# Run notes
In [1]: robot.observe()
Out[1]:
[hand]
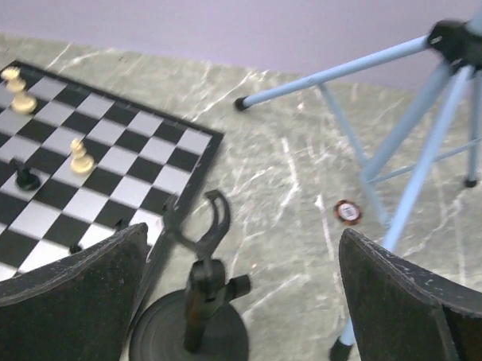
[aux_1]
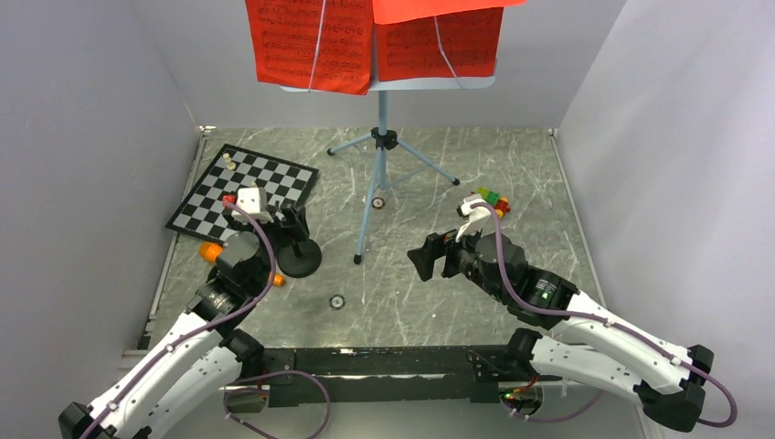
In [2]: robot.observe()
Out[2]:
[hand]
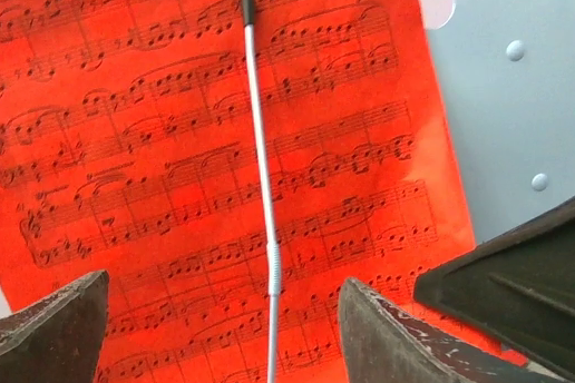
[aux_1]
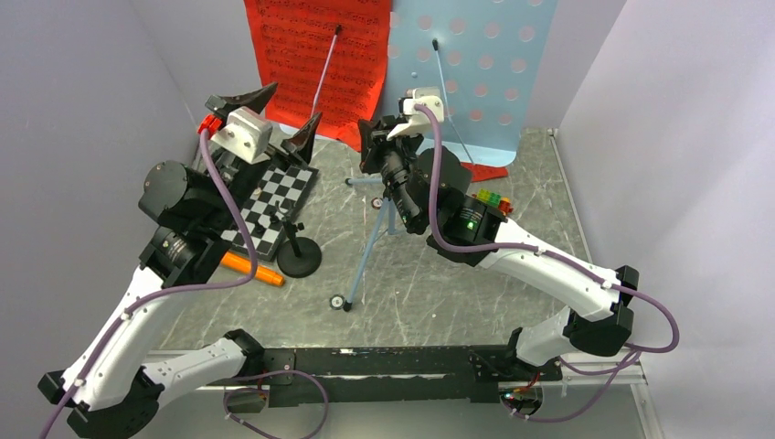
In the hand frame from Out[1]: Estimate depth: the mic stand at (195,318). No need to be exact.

around 24 centimeters

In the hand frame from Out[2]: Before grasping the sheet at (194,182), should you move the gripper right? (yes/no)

no

